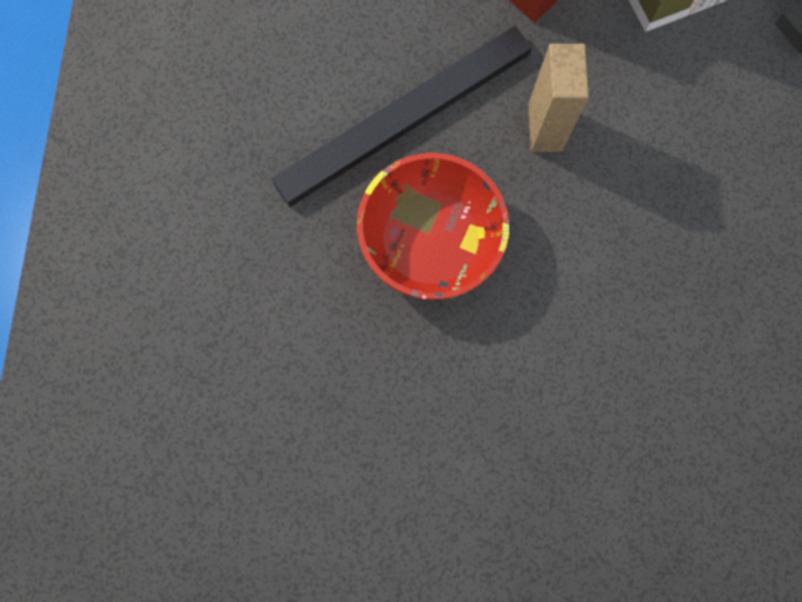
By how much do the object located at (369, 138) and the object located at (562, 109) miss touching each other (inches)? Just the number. 1
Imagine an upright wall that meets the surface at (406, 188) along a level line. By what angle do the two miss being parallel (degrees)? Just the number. 38
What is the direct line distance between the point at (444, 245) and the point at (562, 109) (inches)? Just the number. 4
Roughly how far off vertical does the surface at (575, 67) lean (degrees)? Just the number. 90
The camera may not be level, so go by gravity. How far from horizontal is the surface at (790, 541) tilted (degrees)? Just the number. 0
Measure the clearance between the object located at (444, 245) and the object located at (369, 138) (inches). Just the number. 1
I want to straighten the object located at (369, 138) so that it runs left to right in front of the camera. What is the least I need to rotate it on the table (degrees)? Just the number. 34
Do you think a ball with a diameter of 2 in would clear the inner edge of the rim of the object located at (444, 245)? Yes
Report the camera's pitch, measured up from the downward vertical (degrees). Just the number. 13
